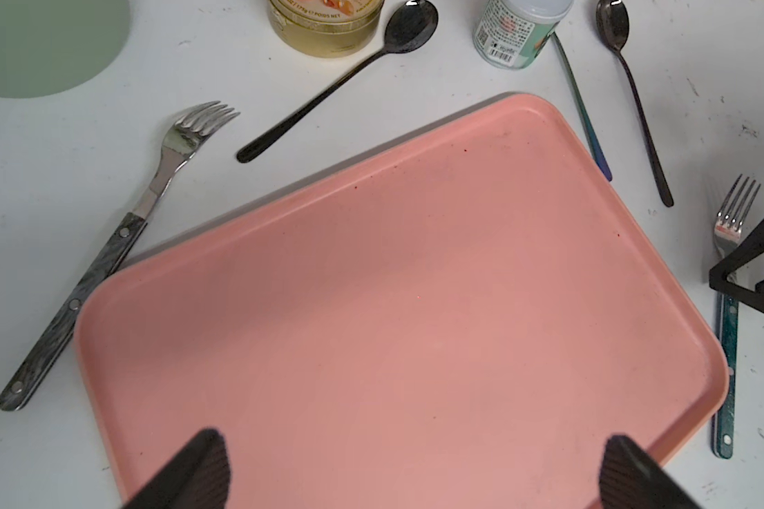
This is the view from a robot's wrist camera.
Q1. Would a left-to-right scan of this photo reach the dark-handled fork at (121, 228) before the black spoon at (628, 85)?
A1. yes

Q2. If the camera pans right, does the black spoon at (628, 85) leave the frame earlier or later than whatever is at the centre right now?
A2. later

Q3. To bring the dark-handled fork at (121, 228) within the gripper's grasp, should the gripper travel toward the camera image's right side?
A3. no

